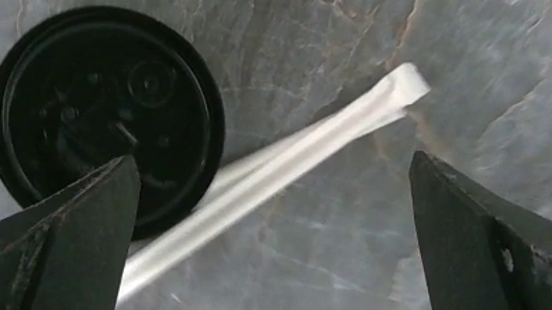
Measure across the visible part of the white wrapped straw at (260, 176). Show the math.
Actual span ≈ 1.9 cm
Endpoints: (247, 156), (273, 195)
Apparent span = √((273 − 247)² + (195 − 156)²) = 47 px
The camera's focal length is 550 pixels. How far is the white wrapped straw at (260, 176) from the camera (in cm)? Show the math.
Distance = focal length × actual span / apparent span = 550 × 1.9 / 47 = 22.2 cm
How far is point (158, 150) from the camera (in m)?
0.222
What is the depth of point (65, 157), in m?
0.225
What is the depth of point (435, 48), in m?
0.214
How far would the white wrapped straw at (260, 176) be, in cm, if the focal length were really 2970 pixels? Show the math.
Distance = focal length × actual span / apparent span = 2970 × 1.9 / 47 = 120.1 cm
